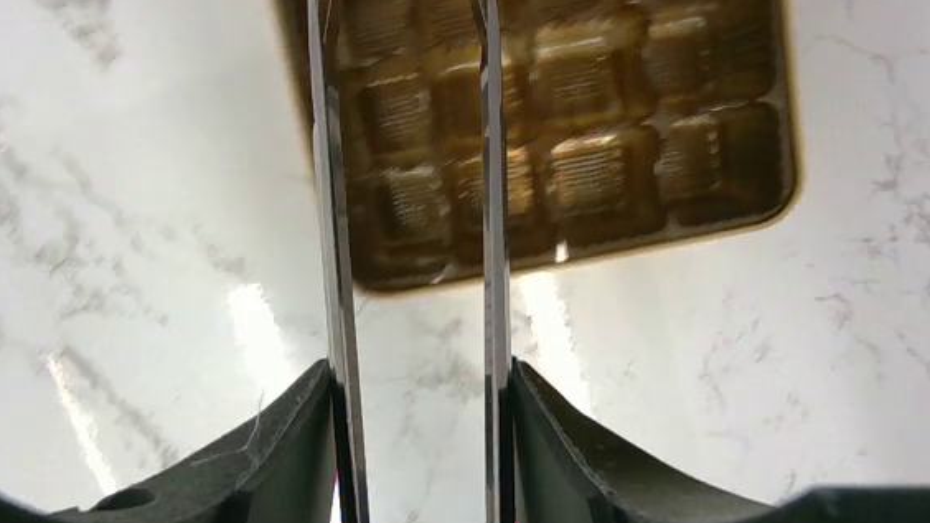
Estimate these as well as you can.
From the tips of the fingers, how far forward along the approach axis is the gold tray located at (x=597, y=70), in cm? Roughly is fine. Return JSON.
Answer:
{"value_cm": 16}
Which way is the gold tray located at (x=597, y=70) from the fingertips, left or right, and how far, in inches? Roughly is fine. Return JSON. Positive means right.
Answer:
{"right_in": 3}
